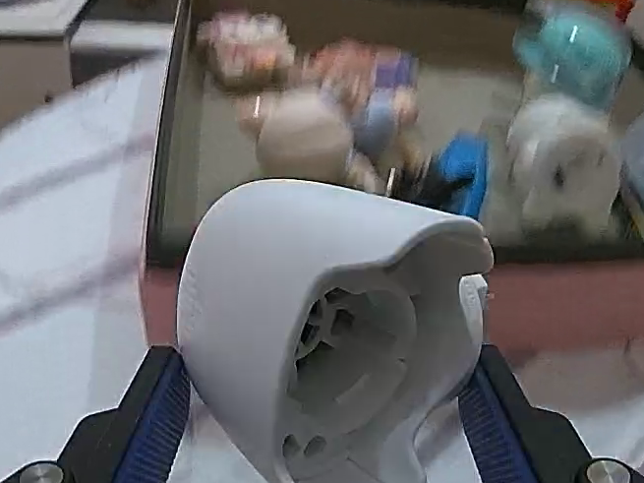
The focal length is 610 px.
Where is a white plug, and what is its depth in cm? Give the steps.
Pixel: (332, 341)
Edges: (178, 327), (455, 393)
Size in the image = sqrt((455 - 178)**2 + (393 - 327)**2) = 285 px
True size ~ 5.3 cm
Distance from the camera = focal length * true size / size in the image = 610 * 5.3 / 285 = 11.3 cm
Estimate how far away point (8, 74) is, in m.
0.986
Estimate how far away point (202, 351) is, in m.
0.104
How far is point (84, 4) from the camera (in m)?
1.019
